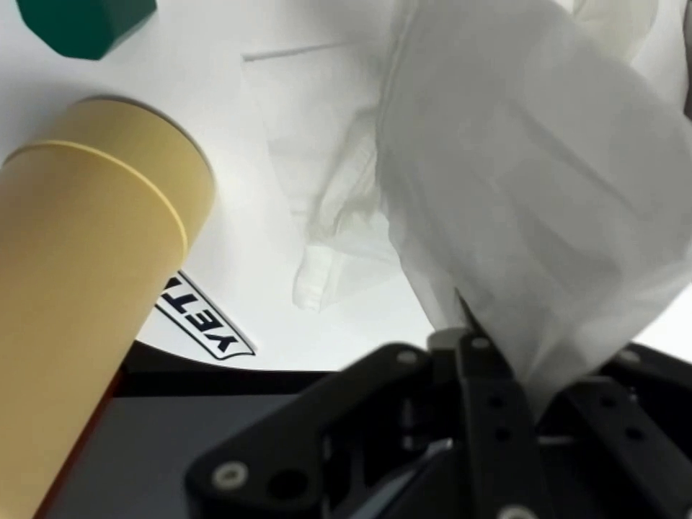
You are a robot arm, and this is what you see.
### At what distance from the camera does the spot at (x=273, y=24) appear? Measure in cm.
Around 25cm

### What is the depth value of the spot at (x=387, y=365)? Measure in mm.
Around 116mm

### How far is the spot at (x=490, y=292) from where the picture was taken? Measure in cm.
Around 13cm

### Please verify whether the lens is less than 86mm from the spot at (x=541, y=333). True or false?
False

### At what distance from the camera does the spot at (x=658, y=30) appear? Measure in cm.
Around 18cm

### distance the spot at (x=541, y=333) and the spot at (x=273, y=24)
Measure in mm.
Around 203mm

